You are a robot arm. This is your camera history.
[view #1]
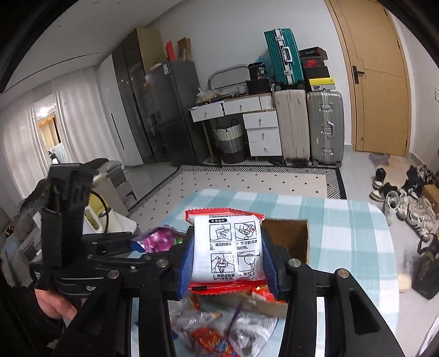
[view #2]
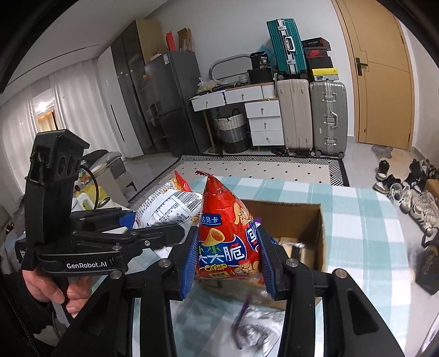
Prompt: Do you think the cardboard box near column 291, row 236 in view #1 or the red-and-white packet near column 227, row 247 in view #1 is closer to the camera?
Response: the red-and-white packet

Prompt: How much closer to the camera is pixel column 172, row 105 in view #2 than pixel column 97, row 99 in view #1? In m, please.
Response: 0.37m

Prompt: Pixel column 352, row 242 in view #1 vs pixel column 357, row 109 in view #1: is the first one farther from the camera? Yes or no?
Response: no

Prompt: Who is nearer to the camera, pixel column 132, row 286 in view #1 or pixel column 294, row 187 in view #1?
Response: pixel column 132, row 286 in view #1

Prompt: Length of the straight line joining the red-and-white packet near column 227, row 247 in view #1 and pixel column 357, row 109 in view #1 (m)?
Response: about 2.35m

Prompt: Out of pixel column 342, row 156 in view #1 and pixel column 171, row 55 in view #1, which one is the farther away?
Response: pixel column 171, row 55 in view #1

